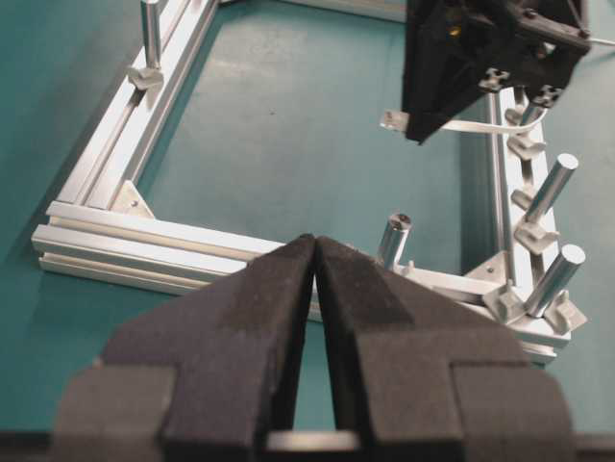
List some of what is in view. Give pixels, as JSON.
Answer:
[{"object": "white plug", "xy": [393, 119]}]

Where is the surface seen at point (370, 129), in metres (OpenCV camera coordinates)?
(0.057, -0.076, 0.478)

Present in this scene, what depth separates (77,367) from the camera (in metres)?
0.33

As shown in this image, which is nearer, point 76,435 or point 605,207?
point 76,435

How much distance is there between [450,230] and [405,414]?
0.36 metres

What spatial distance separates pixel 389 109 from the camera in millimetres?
497

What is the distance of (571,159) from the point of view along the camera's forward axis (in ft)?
1.15

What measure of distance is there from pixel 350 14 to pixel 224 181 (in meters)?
0.25

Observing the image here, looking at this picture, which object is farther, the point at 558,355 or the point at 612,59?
the point at 612,59

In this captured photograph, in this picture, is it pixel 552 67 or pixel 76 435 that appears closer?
pixel 76 435

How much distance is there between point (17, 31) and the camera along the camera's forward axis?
1.676 ft

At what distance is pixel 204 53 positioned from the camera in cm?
51.9

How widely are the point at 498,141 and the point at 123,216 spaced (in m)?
0.27

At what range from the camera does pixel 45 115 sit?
450 millimetres

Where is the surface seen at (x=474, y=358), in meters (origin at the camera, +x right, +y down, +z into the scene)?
(0.022, 0.016, 0.074)

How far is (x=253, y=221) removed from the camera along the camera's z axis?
405mm

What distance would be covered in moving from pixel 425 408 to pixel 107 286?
0.32 m

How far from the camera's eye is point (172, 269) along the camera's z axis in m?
0.35
